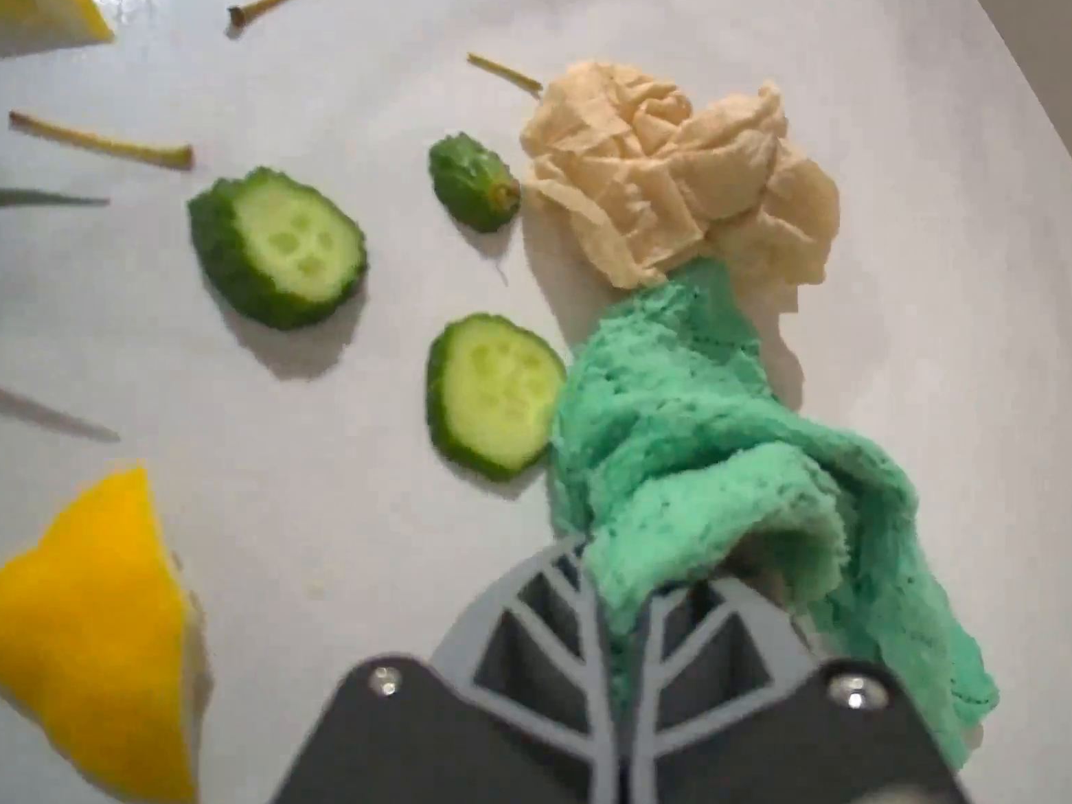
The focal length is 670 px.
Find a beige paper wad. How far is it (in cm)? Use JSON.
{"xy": [676, 185], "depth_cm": 13.9}
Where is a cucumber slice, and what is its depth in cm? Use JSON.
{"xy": [494, 393], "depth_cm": 12.1}
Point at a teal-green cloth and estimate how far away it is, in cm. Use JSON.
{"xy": [706, 450], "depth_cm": 11.4}
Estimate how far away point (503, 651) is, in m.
0.08
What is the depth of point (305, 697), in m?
0.09
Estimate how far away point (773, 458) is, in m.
0.10
